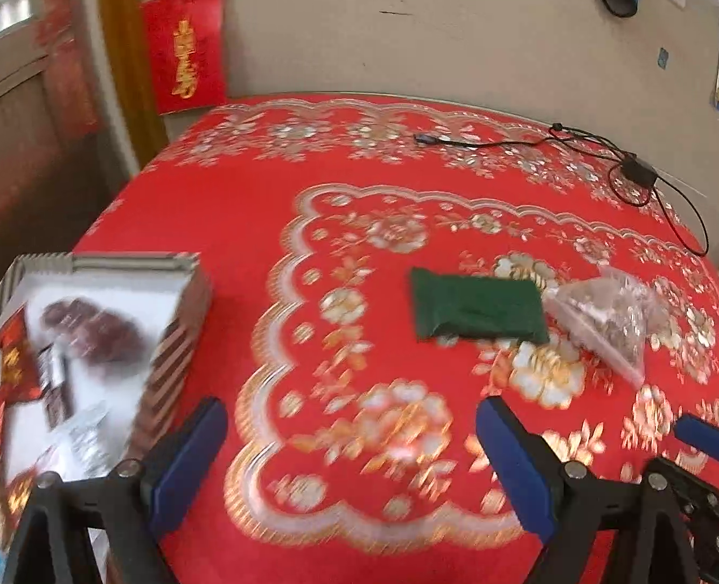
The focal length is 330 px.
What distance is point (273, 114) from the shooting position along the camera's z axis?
0.43 meters

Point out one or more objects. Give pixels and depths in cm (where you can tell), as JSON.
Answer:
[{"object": "dark green packet", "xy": [477, 311], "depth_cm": 19.7}, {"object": "black cable", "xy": [679, 195]}, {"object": "box", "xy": [178, 346], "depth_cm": 15.8}, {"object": "tabletop", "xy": [259, 216], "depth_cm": 26.4}]

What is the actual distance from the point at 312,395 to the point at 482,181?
27.9 cm

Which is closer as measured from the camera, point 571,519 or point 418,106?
point 571,519

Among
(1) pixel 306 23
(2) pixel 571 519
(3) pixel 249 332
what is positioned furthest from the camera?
(1) pixel 306 23

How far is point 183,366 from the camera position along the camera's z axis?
16.4 cm

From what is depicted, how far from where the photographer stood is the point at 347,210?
0.892 feet

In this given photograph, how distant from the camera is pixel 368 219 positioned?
26.6 cm

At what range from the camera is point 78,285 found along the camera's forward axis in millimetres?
199

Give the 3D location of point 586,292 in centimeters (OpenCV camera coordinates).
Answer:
(16.1, -0.2, 19.5)

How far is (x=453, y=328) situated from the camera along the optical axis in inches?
7.57

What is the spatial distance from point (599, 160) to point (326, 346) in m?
0.56

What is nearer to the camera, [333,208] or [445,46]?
[333,208]

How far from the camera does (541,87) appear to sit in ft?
1.50

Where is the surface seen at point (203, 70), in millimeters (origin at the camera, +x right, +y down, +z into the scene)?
(-273, -399, 444)

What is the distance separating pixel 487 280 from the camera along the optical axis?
21.6 cm

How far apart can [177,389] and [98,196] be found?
0.54 metres

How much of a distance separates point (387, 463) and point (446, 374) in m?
0.06
